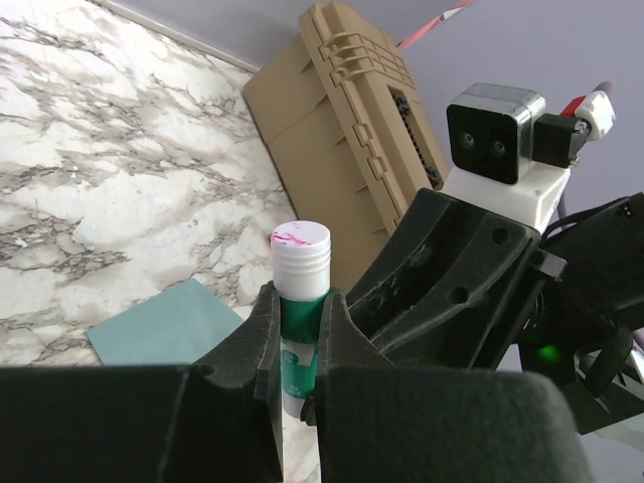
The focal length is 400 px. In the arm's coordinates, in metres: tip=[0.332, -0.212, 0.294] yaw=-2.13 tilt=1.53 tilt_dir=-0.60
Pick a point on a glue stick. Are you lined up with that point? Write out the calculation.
Glue stick: pixel (300, 244)
Where the gripper would land if lowered vertically: (29, 413)
Offset right in the picture ≈ -0.025 m (measured parallel to the ground, though from here the point appears right of the landing spot)
Offset up in the picture ≈ 0.002 m
Picture right, in the arm's axes = (cos(yaw), sin(yaw)) = (cos(-2.13), sin(-2.13)) = (-0.531, -0.848)
Picture up, in the arm's axes = (-sin(yaw), cos(yaw)) = (0.848, -0.531)
Move = offset right × picture right + offset up × picture up = -0.025 × (-0.531, -0.848) + 0.002 × (0.848, -0.531) = (0.015, 0.020) m
Target = tip + move = (0.332, -0.212) + (0.015, 0.020) = (0.347, -0.192) m
Distance to move = √(0.015² + 0.020²) = 0.025 m
Lined up (within 0.02 m)? 0.025 ≥ 0.02, so no
